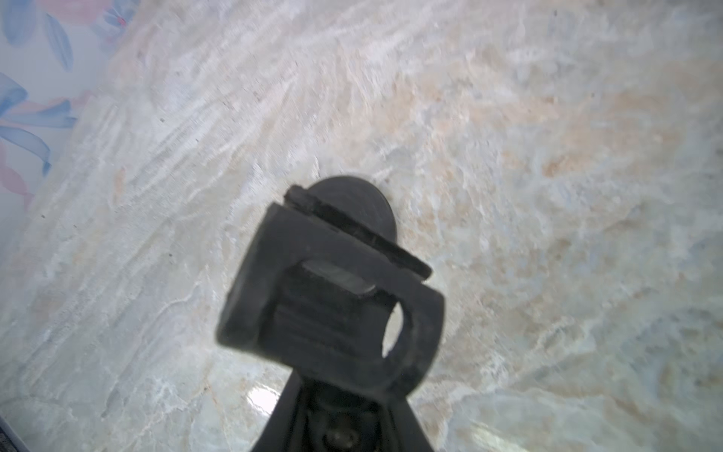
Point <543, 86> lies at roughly 236 mm from the camera.
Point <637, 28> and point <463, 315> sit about 285 mm from each other.
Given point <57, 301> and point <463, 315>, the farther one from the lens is point <57, 301>.
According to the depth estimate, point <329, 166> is 280 mm from the camera.
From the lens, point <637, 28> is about 226 mm away.
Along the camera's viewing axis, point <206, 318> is 272 mm out.
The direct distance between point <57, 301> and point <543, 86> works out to 635 mm.
